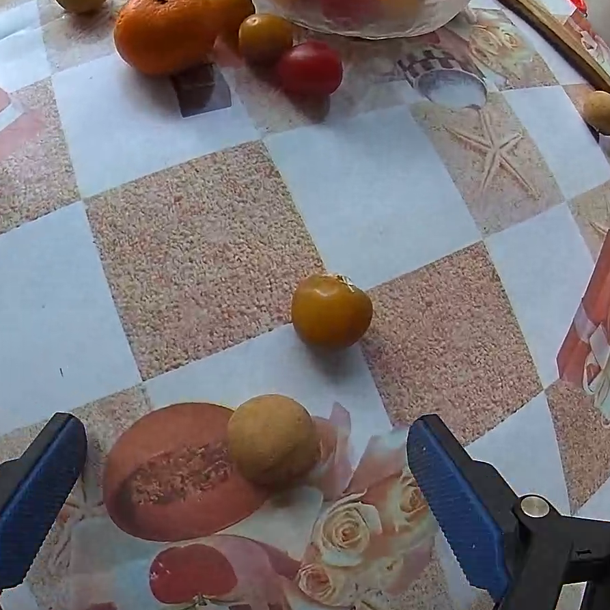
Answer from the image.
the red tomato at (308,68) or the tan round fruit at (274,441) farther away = red tomato
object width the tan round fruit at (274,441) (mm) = 24
